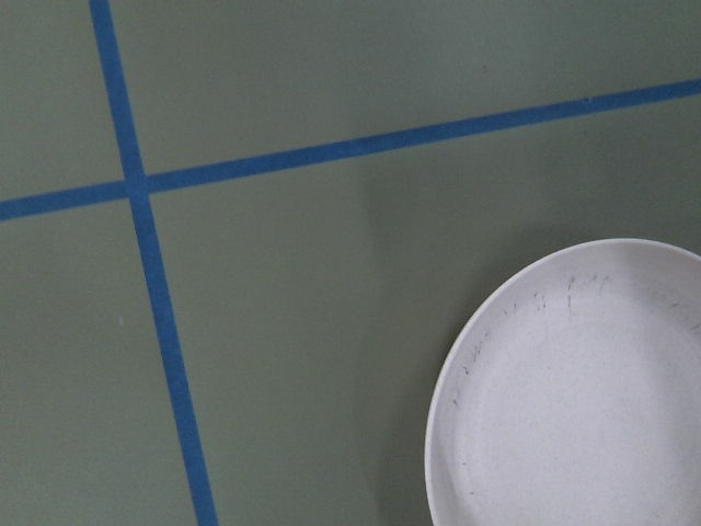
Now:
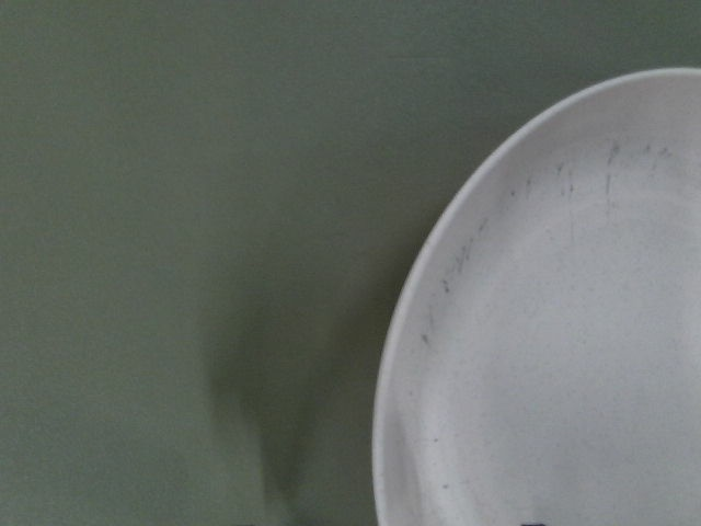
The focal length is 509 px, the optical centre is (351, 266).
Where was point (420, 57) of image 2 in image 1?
[444, 238]
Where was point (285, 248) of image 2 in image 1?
[371, 352]
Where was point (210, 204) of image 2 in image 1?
[331, 330]
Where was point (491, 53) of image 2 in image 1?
[488, 230]
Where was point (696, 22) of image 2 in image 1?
[626, 193]
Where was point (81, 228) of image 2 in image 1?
[266, 347]
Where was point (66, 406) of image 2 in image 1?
[259, 442]
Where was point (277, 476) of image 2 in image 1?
[371, 483]
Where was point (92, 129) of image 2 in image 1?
[271, 295]
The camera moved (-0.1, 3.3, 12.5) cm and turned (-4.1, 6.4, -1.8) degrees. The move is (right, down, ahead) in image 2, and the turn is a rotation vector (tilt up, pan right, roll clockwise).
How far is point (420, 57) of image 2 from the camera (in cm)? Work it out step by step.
In image 1: (444, 238)
Lens distortion: small
Without the rotation = (444, 238) rotated by (4.1, -6.4, 1.8) degrees = (388, 204)
Shift in y = 204 - 57 = 147 px
Pixels from centre = 204 - 266 = -62 px
Depth = (focal length × move down - pixels from centre × move ahead) / shift = (509 × 3.3 - (-62) × 12.5) / 147 = (1679.7 - (-775)) / 147 = 2454.7 / 147 = 16.7 cm
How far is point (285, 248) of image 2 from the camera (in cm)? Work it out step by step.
In image 1: (371, 352)
Lens distortion: small
Without the rotation = (371, 352) rotated by (4.1, -6.4, 1.8) degrees = (312, 315)
Shift in y = 315 - 248 = 67 px
Pixels from centre = 315 - 266 = 49 px
Depth = (focal length × move down - pixels from centre × move ahead) / shift = (509 × 3.3 - 49 × 12.5) / 67 = (1679.7 - 612.5) / 67 = 1067.2 / 67 = 15.9 cm
